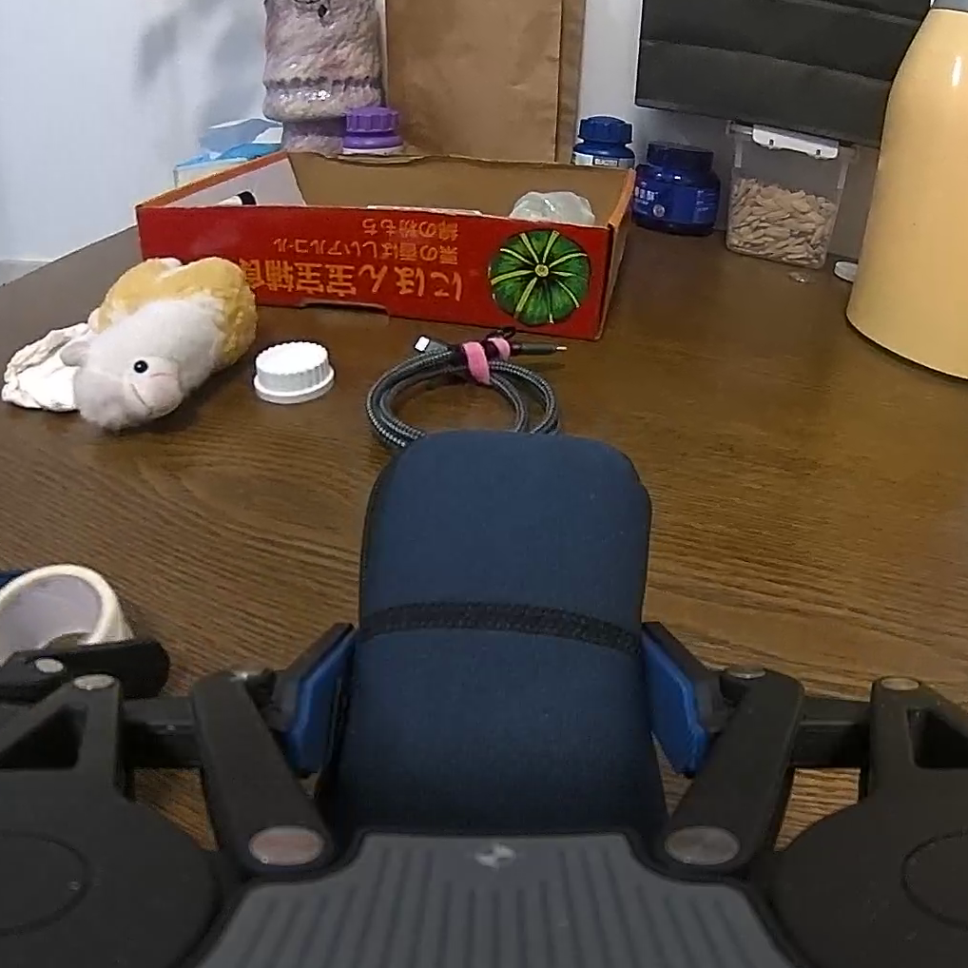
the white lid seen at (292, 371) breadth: 3.9 cm
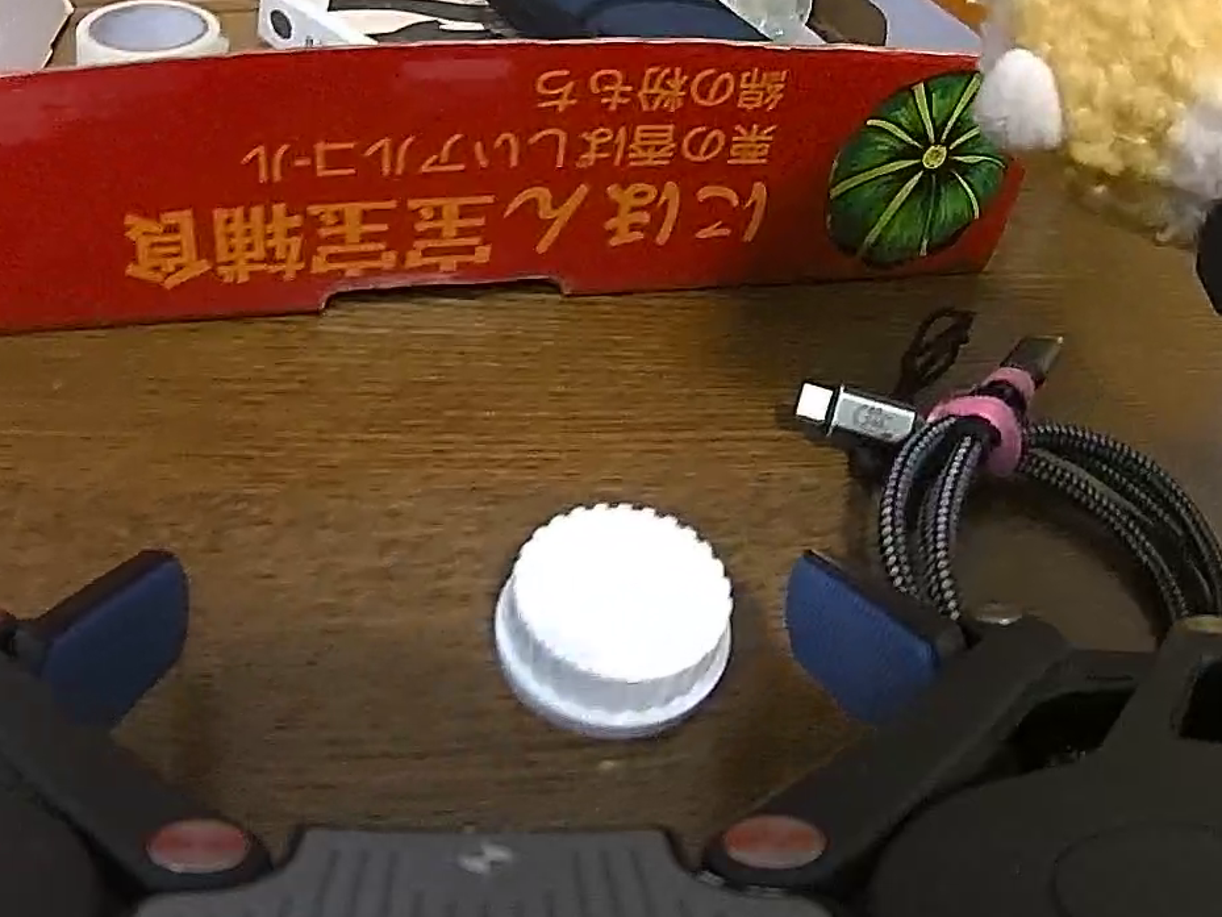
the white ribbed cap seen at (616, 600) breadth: 3.9 cm
